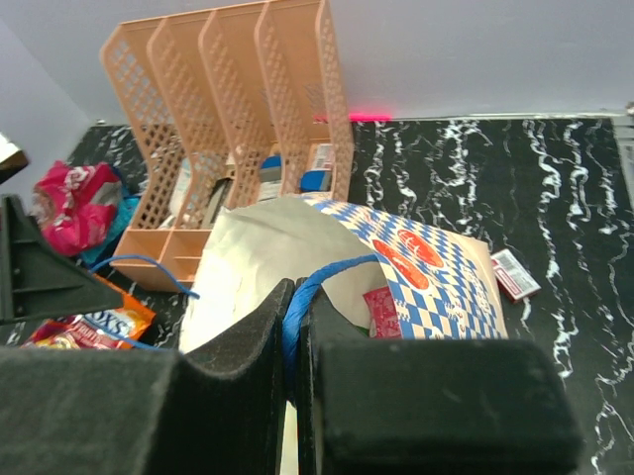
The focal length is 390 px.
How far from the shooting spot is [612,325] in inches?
18.43

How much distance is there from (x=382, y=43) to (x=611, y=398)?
591mm

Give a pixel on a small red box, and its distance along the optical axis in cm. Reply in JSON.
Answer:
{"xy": [515, 274], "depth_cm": 51.3}

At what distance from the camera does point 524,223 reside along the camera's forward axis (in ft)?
1.859

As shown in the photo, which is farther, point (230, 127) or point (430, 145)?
point (430, 145)

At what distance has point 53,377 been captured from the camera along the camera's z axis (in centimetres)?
3.2

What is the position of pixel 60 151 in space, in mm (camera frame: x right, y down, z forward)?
(-605, -210, 908)

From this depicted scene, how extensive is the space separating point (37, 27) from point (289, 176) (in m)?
0.630

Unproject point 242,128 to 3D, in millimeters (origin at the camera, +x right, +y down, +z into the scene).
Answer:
(-124, -186, 639)

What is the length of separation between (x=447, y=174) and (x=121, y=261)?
0.531 metres

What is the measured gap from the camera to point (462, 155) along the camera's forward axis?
0.659 metres

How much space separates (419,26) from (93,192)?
0.588 metres

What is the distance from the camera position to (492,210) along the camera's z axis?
59.0cm

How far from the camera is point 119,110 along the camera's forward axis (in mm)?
927

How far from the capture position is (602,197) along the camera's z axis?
1.844 feet

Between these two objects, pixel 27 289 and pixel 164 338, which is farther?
pixel 164 338

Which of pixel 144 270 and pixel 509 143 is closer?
pixel 144 270

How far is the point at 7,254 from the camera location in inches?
11.39
